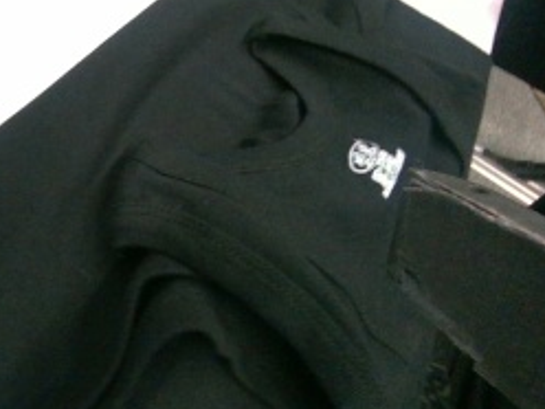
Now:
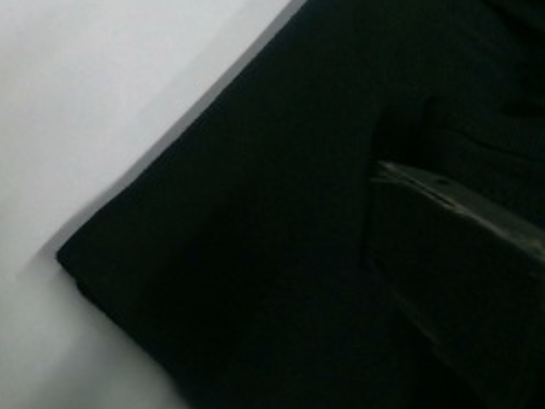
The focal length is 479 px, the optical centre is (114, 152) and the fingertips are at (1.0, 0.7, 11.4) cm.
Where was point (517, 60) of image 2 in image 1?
[266, 102]
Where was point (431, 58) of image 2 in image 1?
[187, 106]
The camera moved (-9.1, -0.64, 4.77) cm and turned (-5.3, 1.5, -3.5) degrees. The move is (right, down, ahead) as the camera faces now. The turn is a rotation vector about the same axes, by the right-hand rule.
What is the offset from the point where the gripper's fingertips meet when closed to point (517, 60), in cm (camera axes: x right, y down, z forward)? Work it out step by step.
Same point in image 1: (266, 102)
Lens distortion: small
Without the rotation = (266, 102) rotated by (5.3, -1.5, 3.5) degrees = (258, 66)
Shift in x = 258 - 517 = -259 px
Pixels from centre = 258 - 114 = 144 px
Depth = (focal length * move right - pixels from centre * move ahead) / shift = (479 * (-9.1) - 144 * 4.77) / (-259) = (-4358.9 - 686.88) / (-259) = -5045.78 / (-259) = 19.5 cm
Right of the camera ~ 16.6 cm
Down from the camera ~ -3.8 cm
From the fingertips = (right, down, depth) - fingertips = (16.6, -3.8, 19.5) - (1.0, 0.7, 11.4) = (15.6, -4.5, 8.1) cm
If I closed now, would that point be between the fingertips? no
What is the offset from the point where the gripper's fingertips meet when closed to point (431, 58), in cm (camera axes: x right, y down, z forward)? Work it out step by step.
Same point in image 1: (187, 106)
Lens distortion: small
Without the rotation = (187, 106) rotated by (5.3, -1.5, 3.5) degrees = (179, 65)
Shift in x = 179 - 431 = -252 px
Pixels from centre = 179 - 114 = 65 px
Depth = (focal length * move right - pixels from centre * move ahead) / shift = (479 * (-9.1) - 65 * 4.77) / (-252) = (-4358.9 - 310.05) / (-252) = -4668.95 / (-252) = 18.5 cm
Right of the camera ~ 12.4 cm
Down from the camera ~ -3.7 cm
From the fingertips = (right, down, depth) - fingertips = (12.4, -3.7, 18.5) - (1.0, 0.7, 11.4) = (11.4, -4.4, 7.1) cm
If I closed now, would that point be between the fingertips? no
